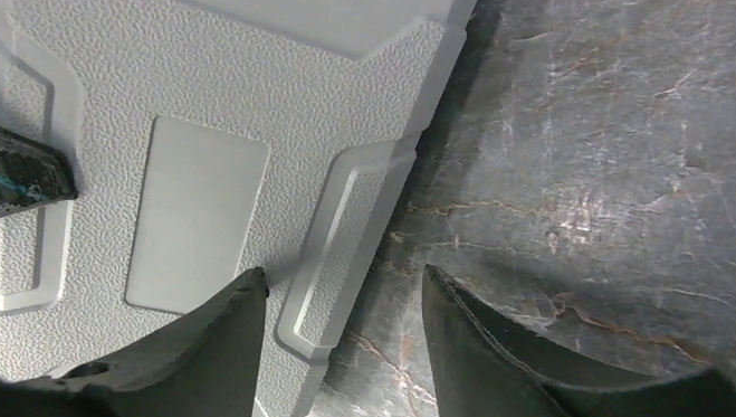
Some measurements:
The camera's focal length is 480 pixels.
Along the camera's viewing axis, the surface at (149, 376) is 7 centimeters out.
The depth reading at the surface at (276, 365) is 17 centimeters.
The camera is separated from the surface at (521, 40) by 14 centimeters.
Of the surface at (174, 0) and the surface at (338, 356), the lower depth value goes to the surface at (174, 0).
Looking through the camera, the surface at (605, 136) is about 13 centimeters away.
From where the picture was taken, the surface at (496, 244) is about 15 centimeters away.
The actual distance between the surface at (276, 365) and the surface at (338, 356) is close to 4 centimeters.
